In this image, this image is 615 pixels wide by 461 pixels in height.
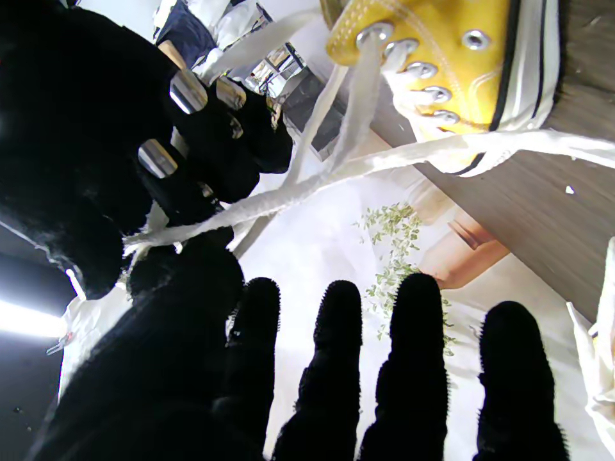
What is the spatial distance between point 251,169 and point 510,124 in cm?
11.7

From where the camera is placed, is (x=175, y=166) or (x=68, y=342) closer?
(x=175, y=166)

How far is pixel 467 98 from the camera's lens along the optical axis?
14.4cm

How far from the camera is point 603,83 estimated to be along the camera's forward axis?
133 millimetres

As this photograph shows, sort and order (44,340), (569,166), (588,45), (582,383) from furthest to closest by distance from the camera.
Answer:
(44,340) → (582,383) → (569,166) → (588,45)

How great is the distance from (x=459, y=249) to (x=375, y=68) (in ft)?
1.374

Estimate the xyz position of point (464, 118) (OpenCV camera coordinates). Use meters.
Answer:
(0.069, -0.049, 0.154)

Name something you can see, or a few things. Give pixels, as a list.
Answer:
- taut lace [327, 182]

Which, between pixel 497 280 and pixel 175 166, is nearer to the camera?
pixel 175 166

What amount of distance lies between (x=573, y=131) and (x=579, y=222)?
0.295 feet

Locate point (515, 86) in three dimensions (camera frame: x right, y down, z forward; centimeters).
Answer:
(8.1, -5.6, 13.7)

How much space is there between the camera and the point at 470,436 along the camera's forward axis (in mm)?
388

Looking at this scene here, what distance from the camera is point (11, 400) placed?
6.875 feet

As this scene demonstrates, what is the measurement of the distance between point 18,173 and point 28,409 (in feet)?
9.172

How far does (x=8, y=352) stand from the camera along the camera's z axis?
222.4 centimetres

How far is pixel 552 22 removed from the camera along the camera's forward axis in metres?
0.128

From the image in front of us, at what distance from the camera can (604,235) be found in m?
0.206

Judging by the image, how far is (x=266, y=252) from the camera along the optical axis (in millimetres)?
705
